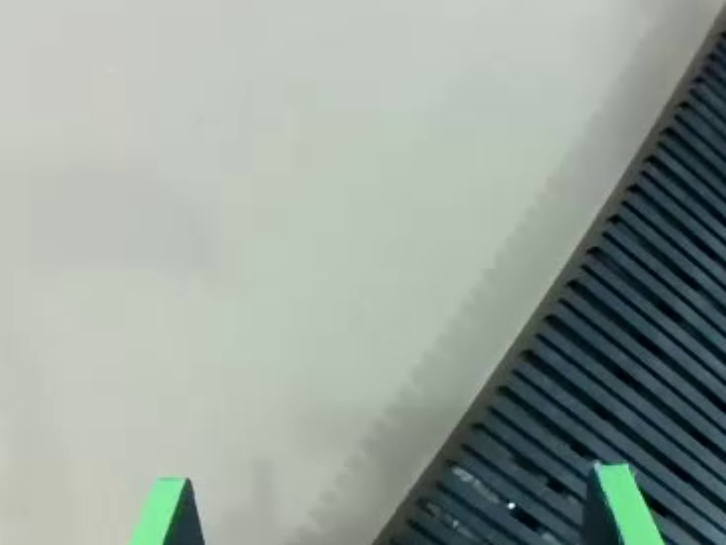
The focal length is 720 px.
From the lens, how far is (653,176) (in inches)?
10.60

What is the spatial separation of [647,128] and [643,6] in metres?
0.064

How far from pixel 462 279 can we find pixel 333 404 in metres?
0.068

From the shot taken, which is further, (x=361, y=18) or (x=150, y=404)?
(x=361, y=18)

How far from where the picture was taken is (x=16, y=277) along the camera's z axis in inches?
9.90

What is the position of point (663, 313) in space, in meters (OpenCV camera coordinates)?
(0.115, 0.015, 0.261)

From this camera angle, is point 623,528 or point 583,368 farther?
point 583,368

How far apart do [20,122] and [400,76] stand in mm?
154

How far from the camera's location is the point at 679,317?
0.261 metres

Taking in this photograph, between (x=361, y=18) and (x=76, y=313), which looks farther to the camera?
(x=361, y=18)

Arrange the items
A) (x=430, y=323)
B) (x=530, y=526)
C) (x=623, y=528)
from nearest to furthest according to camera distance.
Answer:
(x=623, y=528)
(x=530, y=526)
(x=430, y=323)

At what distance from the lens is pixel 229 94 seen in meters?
0.274

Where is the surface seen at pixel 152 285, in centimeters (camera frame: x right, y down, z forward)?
(-7.8, 0.5, 25.8)

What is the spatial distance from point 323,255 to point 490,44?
0.379 feet

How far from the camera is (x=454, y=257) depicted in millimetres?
273

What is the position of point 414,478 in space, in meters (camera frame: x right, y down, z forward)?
(0.019, 0.076, 0.258)

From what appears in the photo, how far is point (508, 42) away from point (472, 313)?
0.118 m

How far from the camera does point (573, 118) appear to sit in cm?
29.1

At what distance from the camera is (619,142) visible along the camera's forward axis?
0.292 metres

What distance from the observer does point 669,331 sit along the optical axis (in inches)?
10.22

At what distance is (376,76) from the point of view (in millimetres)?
282

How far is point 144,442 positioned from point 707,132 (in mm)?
256

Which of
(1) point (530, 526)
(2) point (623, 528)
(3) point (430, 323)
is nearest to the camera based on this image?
(2) point (623, 528)
